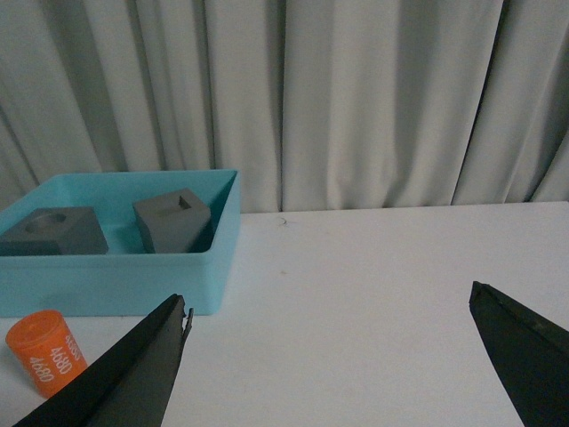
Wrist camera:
The along-axis distance from the fingertips to the orange cylinder at (42, 342) works out to 0.143 m.
To bring the tool in line with the blue box at (69, 293), nudge it left.
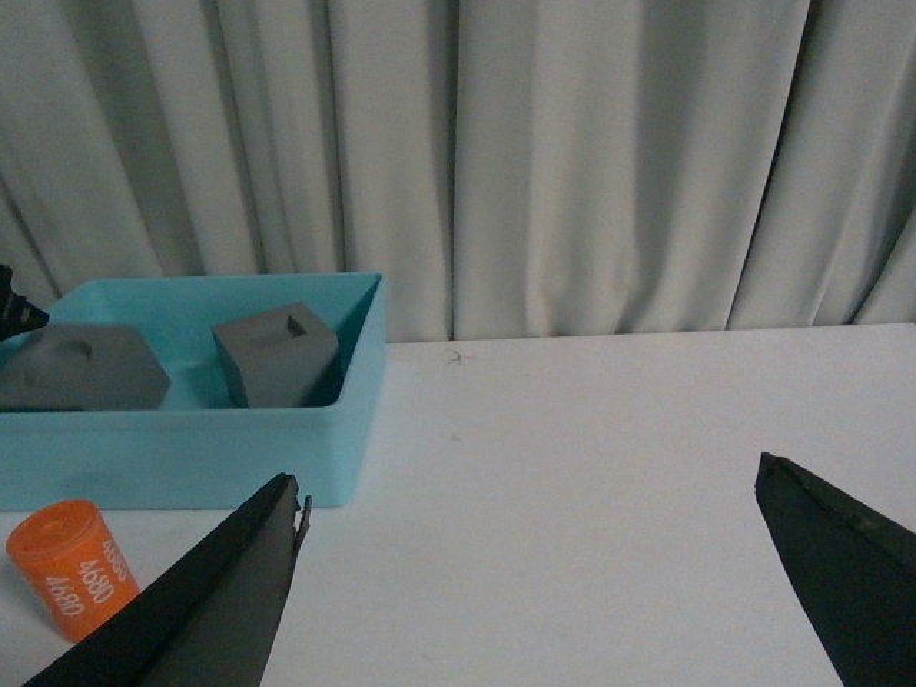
The along-axis distance from the fingertips to the blue box at (312, 442) works out to 0.237 m.
To bring the tool in line with the blue box at (312, 442), nudge it left.
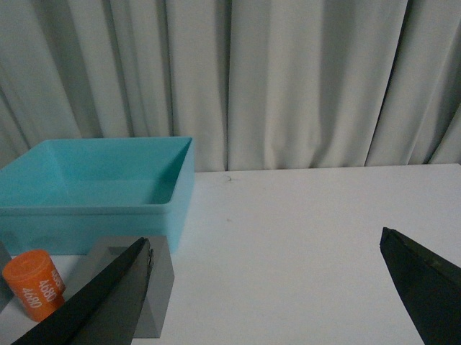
The along-axis distance from the fingertips to the orange cylinder at (31, 274) works out to 0.143 m.
To bring the tool in line with the orange cylinder at (31, 274), nudge it left.
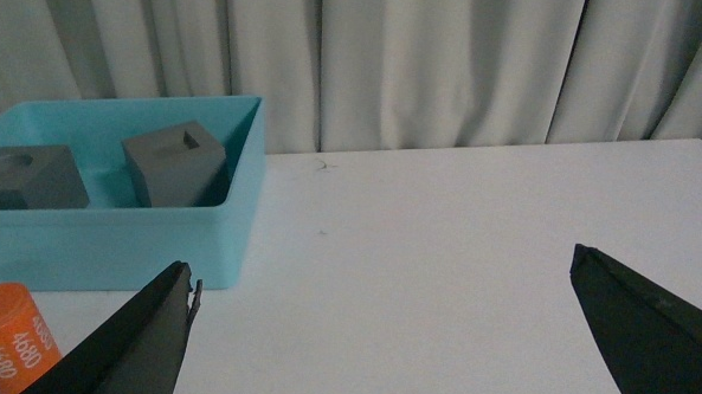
The along-axis distance from the fingertips to the orange cylinder at (0, 324) works out to 0.143 m.
To bring the tool in line with the orange cylinder at (0, 324), nudge it left.
